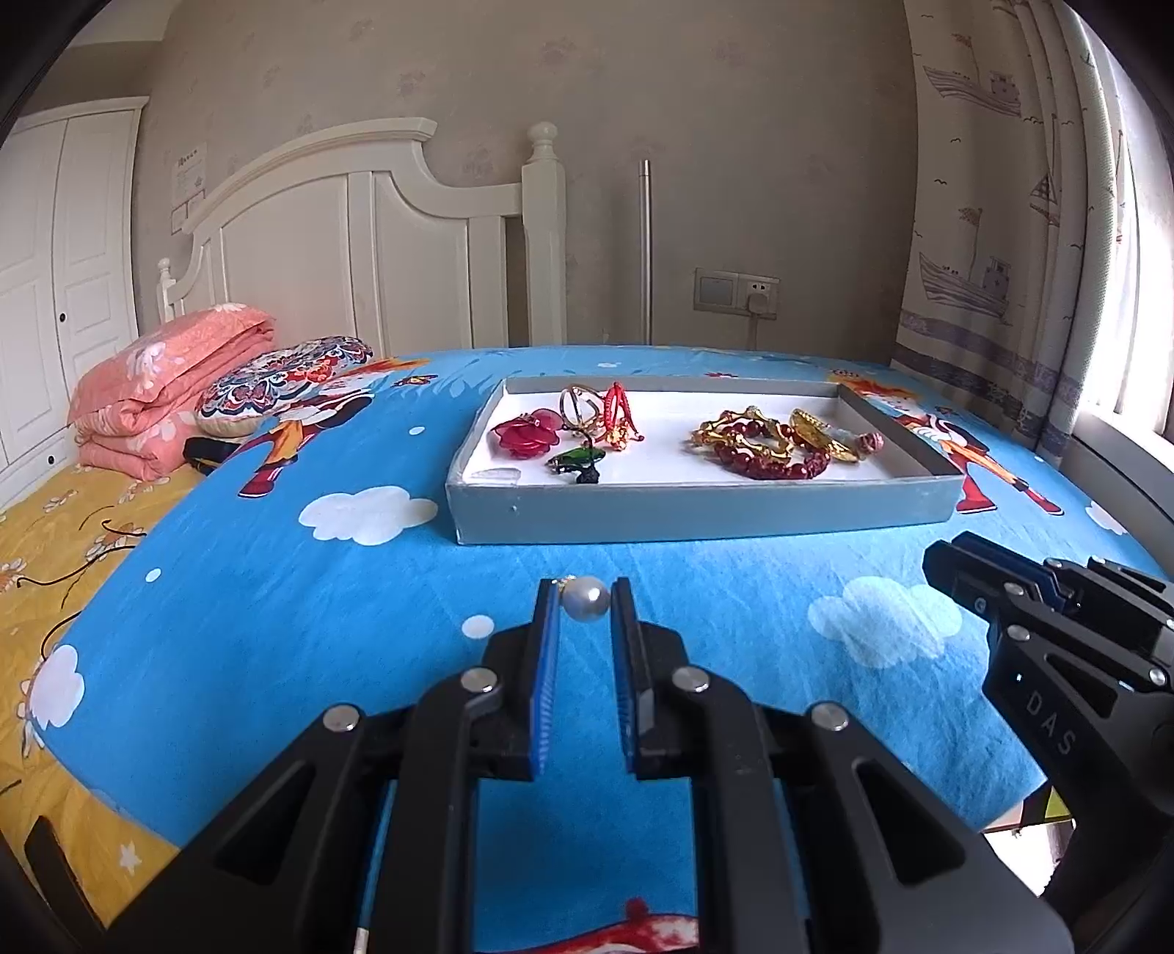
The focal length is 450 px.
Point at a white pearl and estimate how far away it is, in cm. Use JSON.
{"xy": [585, 599], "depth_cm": 12.3}
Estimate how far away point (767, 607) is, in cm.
17.2
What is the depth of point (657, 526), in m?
0.207
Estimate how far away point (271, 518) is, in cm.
23.1
